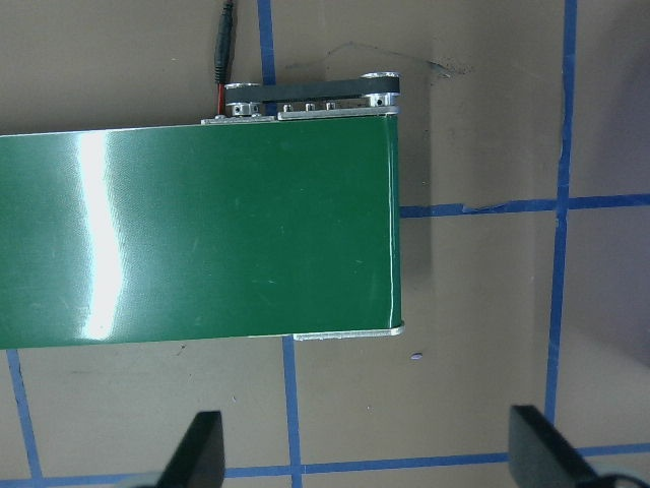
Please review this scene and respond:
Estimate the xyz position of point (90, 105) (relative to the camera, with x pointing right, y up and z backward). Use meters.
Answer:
(-0.189, 0.106, -0.368)

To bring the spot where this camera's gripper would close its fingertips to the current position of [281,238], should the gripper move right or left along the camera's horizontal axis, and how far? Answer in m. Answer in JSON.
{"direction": "left", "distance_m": 0.045}

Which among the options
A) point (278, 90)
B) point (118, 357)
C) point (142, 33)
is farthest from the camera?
point (118, 357)

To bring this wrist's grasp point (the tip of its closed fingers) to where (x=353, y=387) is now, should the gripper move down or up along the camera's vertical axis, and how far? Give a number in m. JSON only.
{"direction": "down", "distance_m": 0.072}

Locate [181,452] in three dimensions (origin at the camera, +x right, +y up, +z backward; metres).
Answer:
(-0.038, -0.054, -0.118)

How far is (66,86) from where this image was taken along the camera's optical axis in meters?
0.365

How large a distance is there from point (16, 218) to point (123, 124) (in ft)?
0.343

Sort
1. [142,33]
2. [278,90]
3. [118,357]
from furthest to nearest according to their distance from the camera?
1. [118,357]
2. [142,33]
3. [278,90]

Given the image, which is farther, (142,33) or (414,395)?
(414,395)

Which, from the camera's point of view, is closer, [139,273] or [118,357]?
[139,273]

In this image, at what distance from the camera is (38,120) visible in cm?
36.9

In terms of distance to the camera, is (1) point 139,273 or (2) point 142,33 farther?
(2) point 142,33

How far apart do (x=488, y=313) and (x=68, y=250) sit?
1.103ft

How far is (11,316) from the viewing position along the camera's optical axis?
33.2cm

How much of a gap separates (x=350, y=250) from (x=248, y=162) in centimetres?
9.3

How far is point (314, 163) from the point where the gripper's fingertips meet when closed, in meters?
0.195

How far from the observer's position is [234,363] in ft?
1.363

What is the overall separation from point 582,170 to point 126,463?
0.479 m

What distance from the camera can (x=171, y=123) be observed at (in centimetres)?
37.2

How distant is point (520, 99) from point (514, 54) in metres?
0.035

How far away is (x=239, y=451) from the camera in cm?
43.4

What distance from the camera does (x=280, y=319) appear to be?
1.100 feet

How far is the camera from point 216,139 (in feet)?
1.031

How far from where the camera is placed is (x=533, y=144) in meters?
0.381

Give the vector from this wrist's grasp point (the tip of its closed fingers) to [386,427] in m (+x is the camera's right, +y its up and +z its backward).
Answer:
(0.040, -0.111, -0.272)

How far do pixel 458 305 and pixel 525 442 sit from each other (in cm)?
28.1

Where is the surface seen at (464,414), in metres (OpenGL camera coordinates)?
(0.123, -0.159, -0.431)
